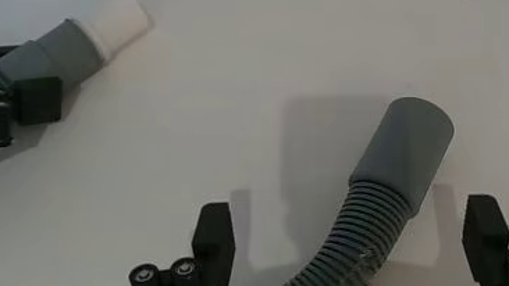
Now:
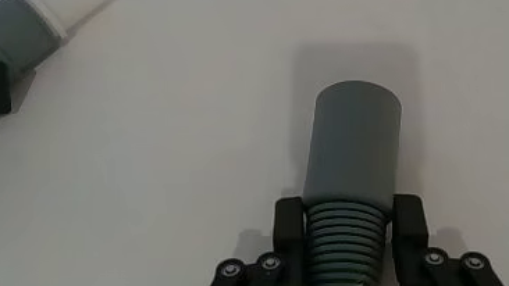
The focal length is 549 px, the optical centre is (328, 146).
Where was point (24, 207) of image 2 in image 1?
[71, 201]
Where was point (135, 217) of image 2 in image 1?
[168, 211]
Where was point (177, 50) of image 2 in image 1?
[205, 74]
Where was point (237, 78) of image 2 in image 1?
[256, 99]
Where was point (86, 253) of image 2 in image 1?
[125, 240]
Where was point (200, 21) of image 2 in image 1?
[226, 50]
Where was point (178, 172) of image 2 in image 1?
[205, 175]
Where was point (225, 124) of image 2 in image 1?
[246, 136]
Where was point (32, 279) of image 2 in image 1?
[77, 262]
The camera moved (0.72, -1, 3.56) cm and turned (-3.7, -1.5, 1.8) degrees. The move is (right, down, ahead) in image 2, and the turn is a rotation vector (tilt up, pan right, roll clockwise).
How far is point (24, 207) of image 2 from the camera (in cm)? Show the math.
Match in image 1: (71, 201)
Lens distortion: small
With the camera's turn undone = (71, 201) rotated by (3.7, 1.5, -1.8) degrees = (91, 173)
Parallax in x = 91 − 24 = 67 px
Pixels from centre = 91 − 328 = -237 px
Depth = (focal length × move right − pixels from centre × move ahead) ÷ parallax = (549 × 0.72 − (-237) × 3.56) ÷ 67 = (395.28 − (-843.72)) ÷ 67 = 1239 ÷ 67 = 18.5 cm
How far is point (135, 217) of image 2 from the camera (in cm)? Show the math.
Match in image 1: (168, 211)
Lens distortion: small
With the camera's turn undone = (168, 211) rotated by (3.7, 1.5, -1.8) degrees = (186, 180)
Parallax in x = 186 − 135 = 51 px
Pixels from centre = 186 − 328 = -142 px
Depth = (focal length × move right − pixels from centre × move ahead) ÷ parallax = (549 × 0.72 − (-142) × 3.56) ÷ 51 = (395.28 − (-505.52)) ÷ 51 = 900.8 ÷ 51 = 17.7 cm
